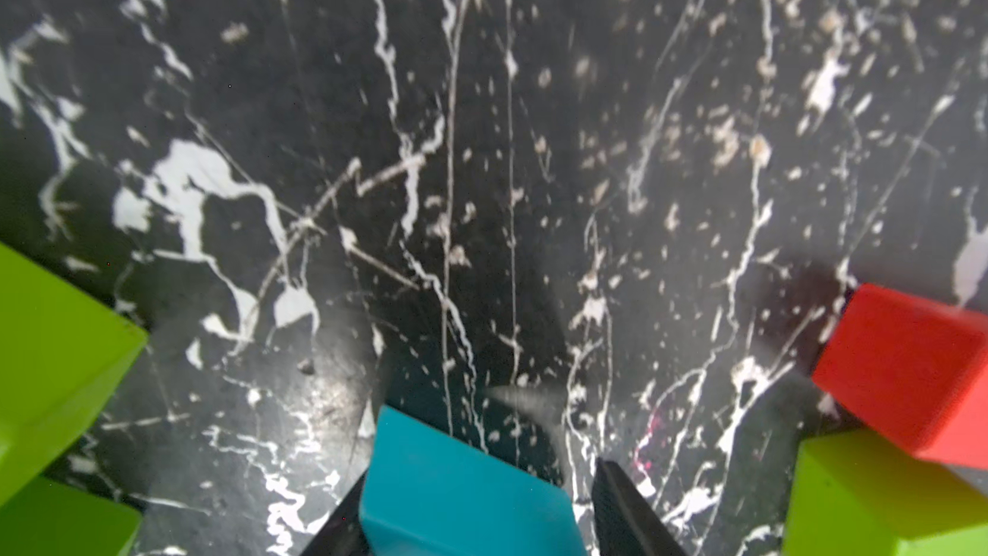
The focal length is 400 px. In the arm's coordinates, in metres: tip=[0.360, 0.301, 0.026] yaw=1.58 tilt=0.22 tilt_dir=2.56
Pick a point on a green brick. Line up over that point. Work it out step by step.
Green brick: pixel (896, 536)
Going straight down, the gripper lands at: (499, 459)
Offset right in the image ~ 0.092 m
Offset up in the image ~ -0.010 m
Image right, in the arm's axes = (cos(yaw), sin(yaw)) = (cos(1.58), sin(1.58)) = (-0.009, 1.000)
Image up, in the arm's axes = (-sin(yaw), cos(yaw)) = (-1.000, -0.009)
Move = offset right * image right + offset up * image up = 0.092 * (-0.009, 1.000) + (-0.010) * (-1.000, -0.009) = (0.009, 0.092) m
New position = tip + move = (0.360, 0.301) + (0.009, 0.092) = (0.369, 0.393) m
Length of the move = sqrt(0.009**2 + 0.092**2) = 0.092 m
Lined up to begin with (within 0.02 m)? 0.092 >= 0.02, so no
